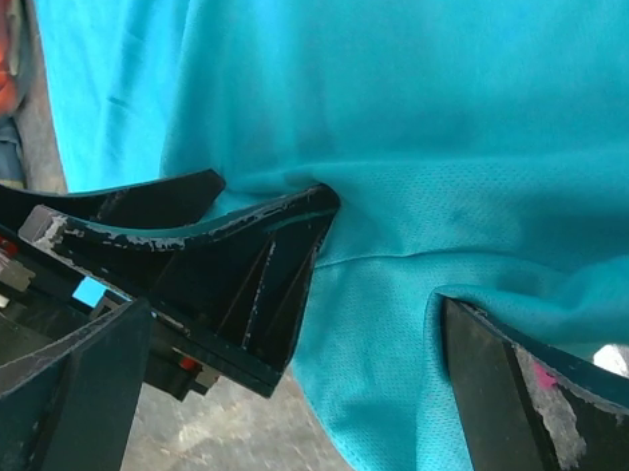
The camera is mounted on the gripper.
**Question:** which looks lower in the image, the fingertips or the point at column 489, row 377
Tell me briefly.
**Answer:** In the image, the point at column 489, row 377 appears lower than the fingertips.

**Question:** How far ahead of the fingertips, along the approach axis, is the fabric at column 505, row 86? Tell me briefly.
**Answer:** 60 mm forward.

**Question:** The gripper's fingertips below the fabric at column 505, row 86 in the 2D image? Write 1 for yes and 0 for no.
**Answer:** 1.

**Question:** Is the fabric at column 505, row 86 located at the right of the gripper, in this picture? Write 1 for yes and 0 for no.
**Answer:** 1

